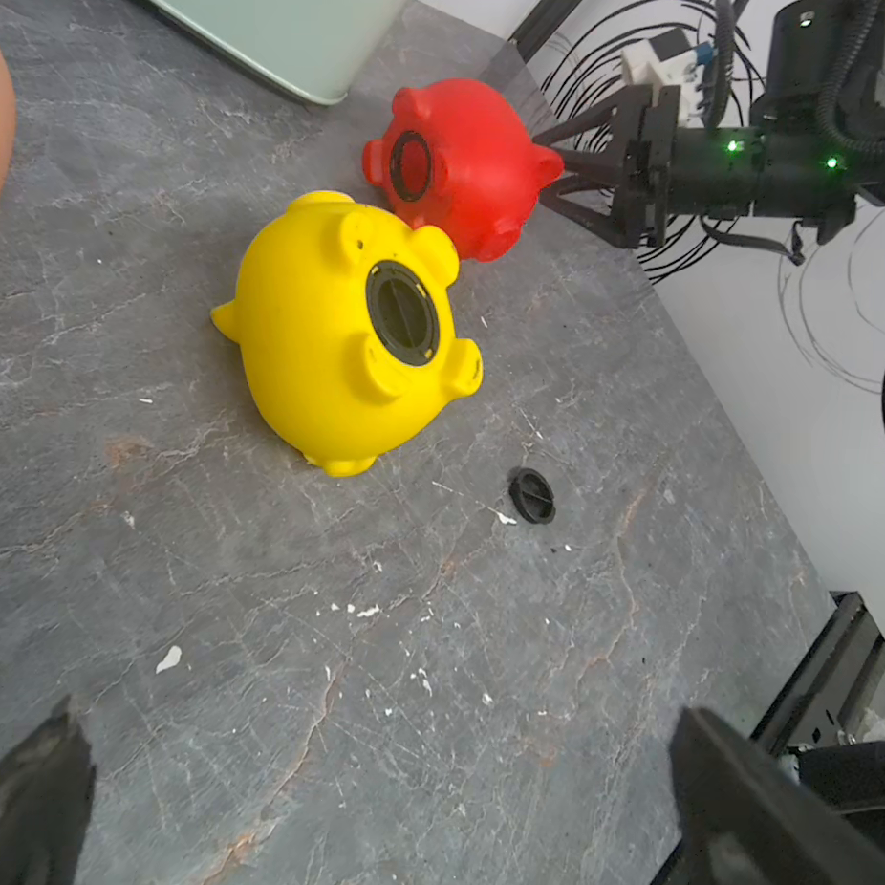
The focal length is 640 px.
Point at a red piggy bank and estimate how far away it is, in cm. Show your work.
Location: (456, 162)
Endpoints: (393, 118), (532, 210)
Span in the image = sqrt((532 - 393)^2 + (210 - 118)^2) = 167 px
Physical span ≈ 11.5 cm
Depth = focal length * physical span / span in the image = 640 * 11.5 / 167 = 44.1 cm
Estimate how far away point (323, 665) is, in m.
0.283
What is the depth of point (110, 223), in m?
0.326
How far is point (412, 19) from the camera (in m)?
0.675
